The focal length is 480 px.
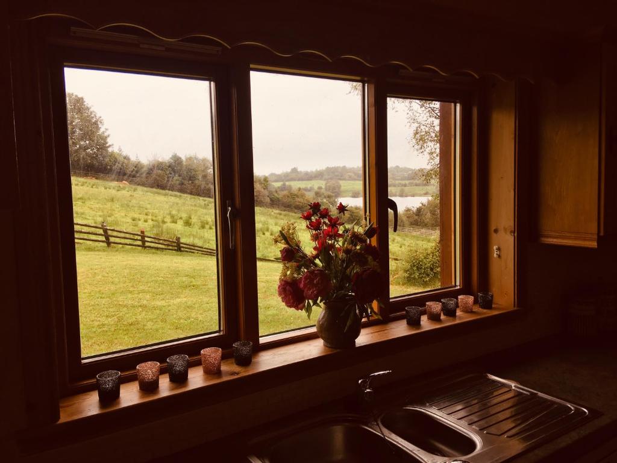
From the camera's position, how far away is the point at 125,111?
155 centimetres

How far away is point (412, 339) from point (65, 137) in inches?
56.9

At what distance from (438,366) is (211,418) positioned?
1017mm

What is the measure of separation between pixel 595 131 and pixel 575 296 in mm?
893

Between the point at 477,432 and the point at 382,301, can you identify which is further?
the point at 382,301

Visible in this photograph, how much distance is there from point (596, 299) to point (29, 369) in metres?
2.51

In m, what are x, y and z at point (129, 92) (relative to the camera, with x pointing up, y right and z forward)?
(0.45, -0.59, 1.56)

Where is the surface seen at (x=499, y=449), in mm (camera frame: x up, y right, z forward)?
(-656, 576, 1437)

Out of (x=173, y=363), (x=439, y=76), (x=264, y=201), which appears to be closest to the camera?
(x=173, y=363)

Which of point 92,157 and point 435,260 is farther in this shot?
point 435,260

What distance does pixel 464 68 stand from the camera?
1.87 m

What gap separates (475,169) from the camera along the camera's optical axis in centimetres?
238

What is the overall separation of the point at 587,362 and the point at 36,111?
2335 mm

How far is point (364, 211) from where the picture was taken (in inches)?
81.3

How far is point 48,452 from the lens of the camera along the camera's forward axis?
48.8 inches

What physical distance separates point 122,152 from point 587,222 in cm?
190

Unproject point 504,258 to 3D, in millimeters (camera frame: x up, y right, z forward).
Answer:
(-133, 950, 2318)

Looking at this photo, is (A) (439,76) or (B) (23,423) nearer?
(B) (23,423)

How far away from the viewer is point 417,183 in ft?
7.41

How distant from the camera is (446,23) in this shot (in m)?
1.82

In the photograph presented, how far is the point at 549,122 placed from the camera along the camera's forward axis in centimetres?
220

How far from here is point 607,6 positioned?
2006 millimetres

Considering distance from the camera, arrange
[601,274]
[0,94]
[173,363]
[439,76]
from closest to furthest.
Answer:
[0,94], [173,363], [439,76], [601,274]
